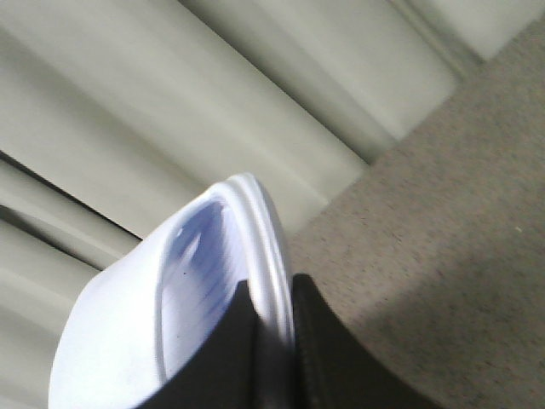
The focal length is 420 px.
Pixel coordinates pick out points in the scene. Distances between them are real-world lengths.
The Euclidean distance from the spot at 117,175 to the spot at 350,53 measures 28.9 centimeters.
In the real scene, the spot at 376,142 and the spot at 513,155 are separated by 17.0 centimeters, point to point.
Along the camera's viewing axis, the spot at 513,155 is 35.0 centimeters out.
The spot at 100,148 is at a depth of 46.5 centimeters.
